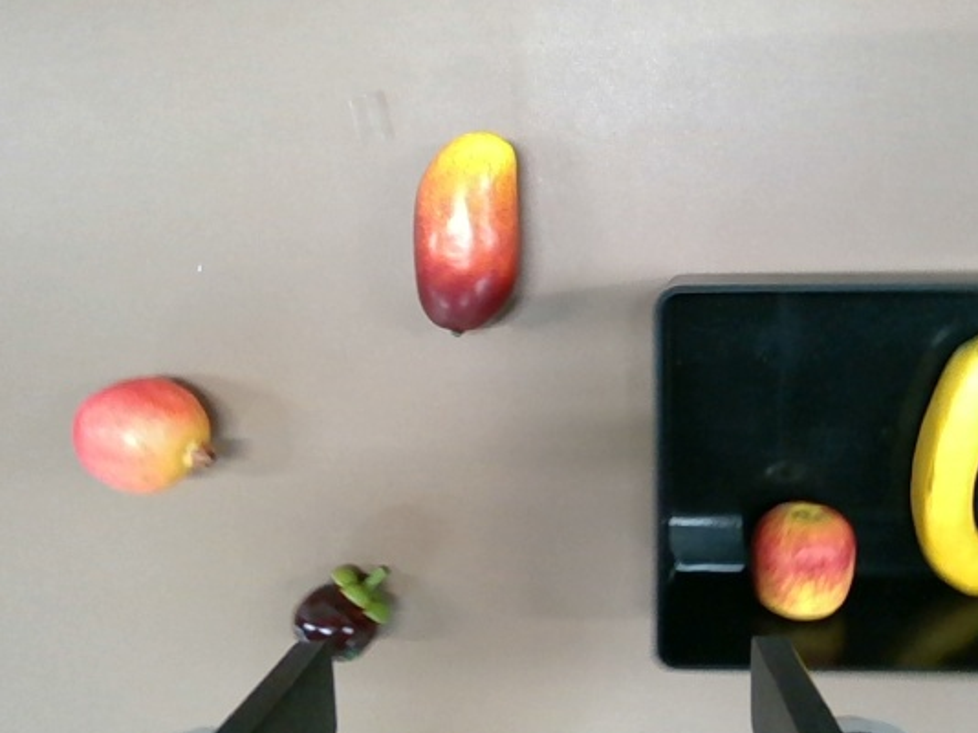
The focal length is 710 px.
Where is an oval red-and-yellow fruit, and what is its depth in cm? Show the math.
Position in the image: (466, 233)
Edge pixels: (468, 132), (468, 330)
Size in pixels = 330 - 132 = 198 px
Real size ~ 11.7 cm
Depth = focal length * real size / size in pixels = 710 * 11.7 / 198 = 42.0 cm
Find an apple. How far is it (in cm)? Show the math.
Position in the image: (804, 559)
Edge pixels: (803, 501), (803, 620)
Size in pixels = 620 - 501 = 119 px
Real size ~ 7.8 cm
Depth = focal length * real size / size in pixels = 710 * 7.8 / 119 = 46.5 cm
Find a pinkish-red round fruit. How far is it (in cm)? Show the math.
Position in the image: (141, 435)
Edge pixels: (123, 382), (164, 490)
Size in pixels = sqrt((164 - 123)**2 + (490 - 382)**2) = 116 px
Real size ~ 7.7 cm
Depth = focal length * real size / size in pixels = 710 * 7.7 / 116 = 47.1 cm
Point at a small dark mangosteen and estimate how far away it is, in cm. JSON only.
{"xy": [345, 611], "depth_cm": 51.6}
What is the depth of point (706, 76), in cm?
42.7
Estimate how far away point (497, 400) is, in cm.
50.0
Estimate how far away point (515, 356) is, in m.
0.489
